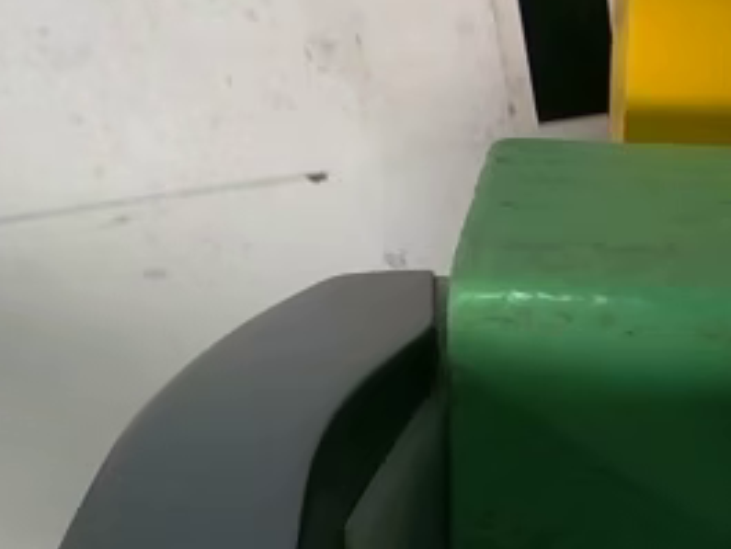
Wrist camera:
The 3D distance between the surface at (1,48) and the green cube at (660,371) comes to 19.6 cm.
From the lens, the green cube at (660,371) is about 9.7 cm away.
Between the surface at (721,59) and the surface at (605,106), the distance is 9.2 cm.
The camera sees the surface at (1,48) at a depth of 25.0 cm.
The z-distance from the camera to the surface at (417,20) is 23.2 cm.
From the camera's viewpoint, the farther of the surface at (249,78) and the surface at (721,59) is the surface at (249,78).
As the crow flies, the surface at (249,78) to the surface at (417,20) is 4.0 cm.
